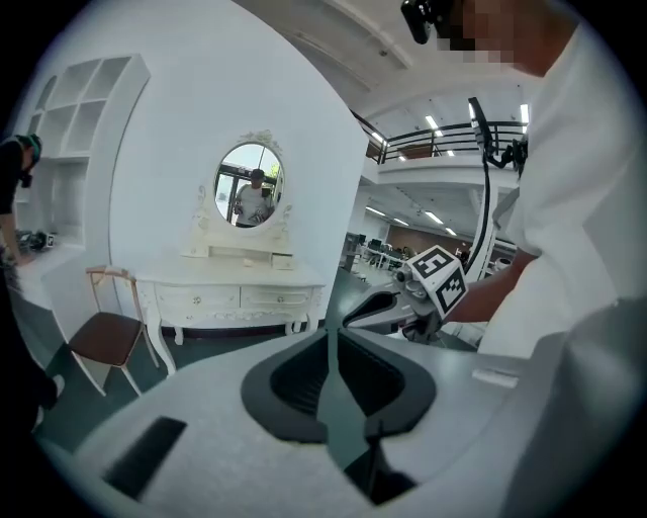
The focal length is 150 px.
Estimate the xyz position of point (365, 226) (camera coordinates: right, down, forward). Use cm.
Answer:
(149.2, -124.2, 574.1)

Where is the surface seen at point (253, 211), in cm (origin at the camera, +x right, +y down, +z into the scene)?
(-52.7, -33.1, 100.6)

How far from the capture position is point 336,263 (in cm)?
158.8

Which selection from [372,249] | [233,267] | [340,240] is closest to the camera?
[233,267]

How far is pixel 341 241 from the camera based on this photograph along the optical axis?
1535mm

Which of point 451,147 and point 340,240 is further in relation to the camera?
point 451,147

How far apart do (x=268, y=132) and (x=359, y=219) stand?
4534 millimetres

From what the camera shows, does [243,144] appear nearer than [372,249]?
Yes

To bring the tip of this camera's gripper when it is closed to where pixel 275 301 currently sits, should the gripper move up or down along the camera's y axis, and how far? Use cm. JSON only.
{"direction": "down", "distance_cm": 18.6}

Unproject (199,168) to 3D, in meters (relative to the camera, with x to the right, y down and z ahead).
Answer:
(-0.772, -0.545, 0.687)

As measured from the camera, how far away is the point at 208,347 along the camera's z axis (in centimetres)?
95.2

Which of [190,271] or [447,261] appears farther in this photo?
[190,271]

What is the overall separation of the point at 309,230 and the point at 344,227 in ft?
1.303

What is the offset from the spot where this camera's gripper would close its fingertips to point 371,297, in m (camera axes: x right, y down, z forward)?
(0.069, 0.015, 0.142)

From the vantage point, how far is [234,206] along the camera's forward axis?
0.925 m

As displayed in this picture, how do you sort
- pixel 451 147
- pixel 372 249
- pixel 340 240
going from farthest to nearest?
pixel 372 249
pixel 451 147
pixel 340 240

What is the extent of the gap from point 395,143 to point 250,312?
463.5 cm

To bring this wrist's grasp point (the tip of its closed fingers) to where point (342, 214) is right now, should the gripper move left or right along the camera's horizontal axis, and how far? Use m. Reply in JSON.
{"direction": "right", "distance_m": 0.140}

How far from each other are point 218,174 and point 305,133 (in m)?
0.699

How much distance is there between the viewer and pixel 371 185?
12.571ft

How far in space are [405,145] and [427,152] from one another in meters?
0.639

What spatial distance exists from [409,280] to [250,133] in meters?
1.185

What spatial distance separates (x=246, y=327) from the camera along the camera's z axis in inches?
48.75

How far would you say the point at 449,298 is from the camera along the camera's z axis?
18.2 centimetres

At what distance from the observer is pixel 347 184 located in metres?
1.361

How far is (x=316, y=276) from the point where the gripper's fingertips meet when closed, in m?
0.918

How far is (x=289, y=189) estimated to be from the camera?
1059 mm
